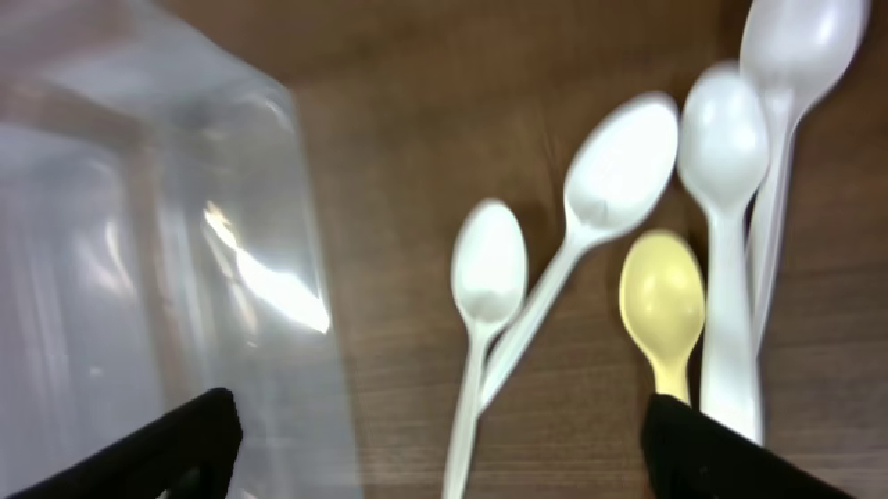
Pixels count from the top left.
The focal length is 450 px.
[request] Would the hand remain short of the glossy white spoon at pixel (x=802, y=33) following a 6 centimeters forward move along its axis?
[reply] yes
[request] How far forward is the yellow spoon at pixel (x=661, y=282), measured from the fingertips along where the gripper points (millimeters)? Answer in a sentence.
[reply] Only counting the approach direction, the yellow spoon at pixel (x=661, y=282) is forward of the fingertip plane by 91 millimeters.
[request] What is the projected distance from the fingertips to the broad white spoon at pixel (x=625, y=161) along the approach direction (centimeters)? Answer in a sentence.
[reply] In the gripper's forward direction, the gap from the tips to the broad white spoon at pixel (x=625, y=161) measures 11.4 centimeters.
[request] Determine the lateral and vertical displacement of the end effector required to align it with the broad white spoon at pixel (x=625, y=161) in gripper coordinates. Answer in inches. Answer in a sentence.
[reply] To center the broad white spoon at pixel (x=625, y=161) on the tool axis, the gripper moves 3.0 inches right and 1.0 inches up.
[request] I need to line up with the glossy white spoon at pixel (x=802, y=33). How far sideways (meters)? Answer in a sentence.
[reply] The lateral move that lines the hand up with the glossy white spoon at pixel (x=802, y=33) is 0.135 meters right.
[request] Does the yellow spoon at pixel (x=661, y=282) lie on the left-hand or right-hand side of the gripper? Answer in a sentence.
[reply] Compared with the jaws, the yellow spoon at pixel (x=661, y=282) is off to the right.
